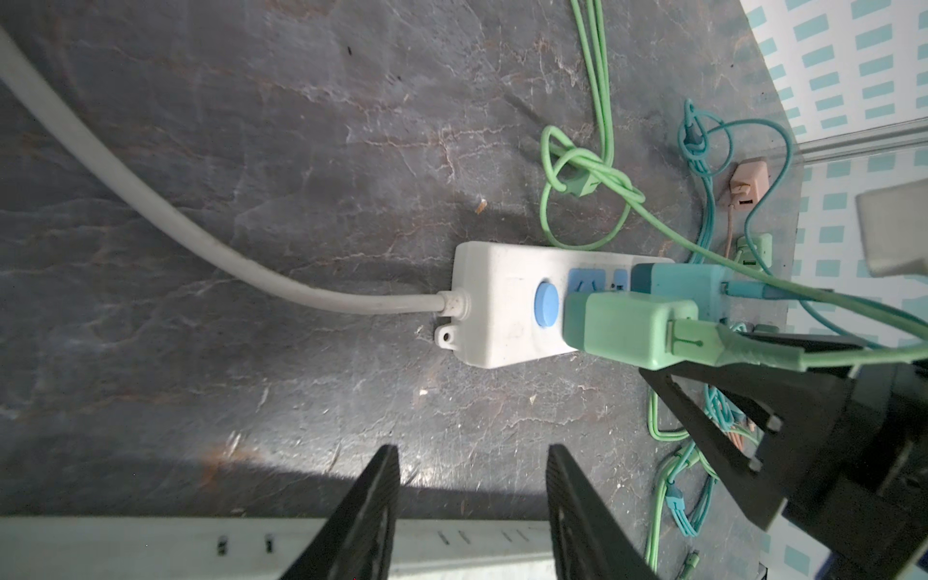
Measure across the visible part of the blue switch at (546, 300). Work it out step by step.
Actual span ~ 2.0 cm
Opposite edges: (546, 281), (546, 326)
Span in pixels = 326 - 281 = 45 px
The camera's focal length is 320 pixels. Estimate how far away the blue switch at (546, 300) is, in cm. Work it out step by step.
Depth = focal length * actual span / span in pixels = 320 * 2.0 / 45 = 14.2 cm
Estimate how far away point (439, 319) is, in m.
0.15
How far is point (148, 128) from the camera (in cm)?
9.4
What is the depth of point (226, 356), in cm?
10.8
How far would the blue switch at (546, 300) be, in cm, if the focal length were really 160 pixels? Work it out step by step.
Depth = focal length * actual span / span in pixels = 160 * 2.0 / 45 = 7.1 cm
